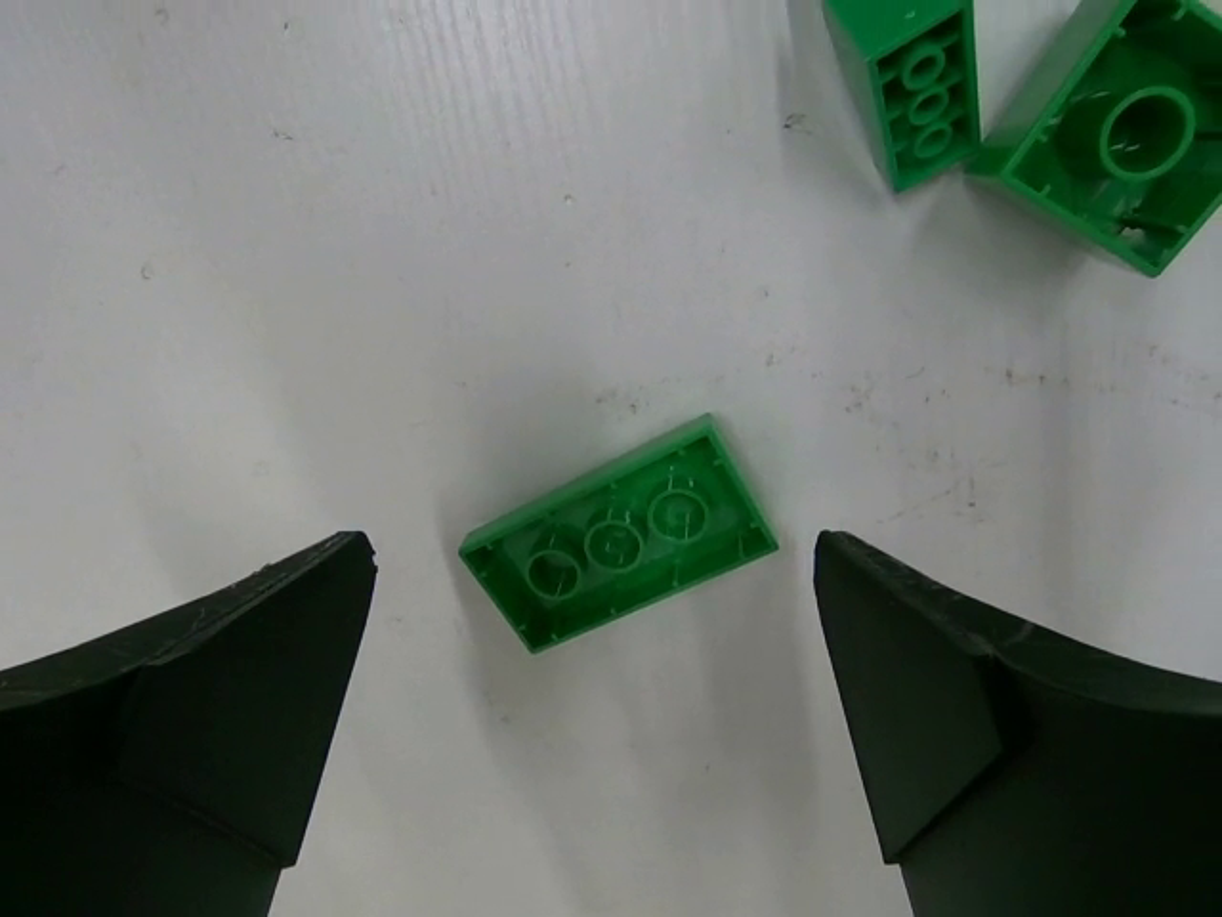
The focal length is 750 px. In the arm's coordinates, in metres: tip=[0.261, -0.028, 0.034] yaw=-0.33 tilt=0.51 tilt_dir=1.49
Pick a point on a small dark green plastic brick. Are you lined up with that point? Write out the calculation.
Small dark green plastic brick: at (655, 524)
Going straight down, the gripper lands at: (598, 520)
Error right in the image ≈ 0.013 m
Error up in the image ≈ 0.000 m
Image right, in the arm's axes = (cos(yaw), sin(yaw)) = (cos(-0.33), sin(-0.33)) = (0.946, -0.324)
Image up, in the arm's axes = (-sin(yaw), cos(yaw)) = (0.324, 0.946)
Move = error right × image right + error up × image up = 0.013 × (0.946, -0.324) + 0.000 × (0.324, 0.946) = (0.012, -0.004) m
New position = tip + move = (0.261, -0.028) + (0.012, -0.004) = (0.273, -0.032) m
Length of the move = √(0.012² + (-0.004)²) = 0.013 m
Lined up (within 0.02 m)? 0.013 < 0.02, so yes
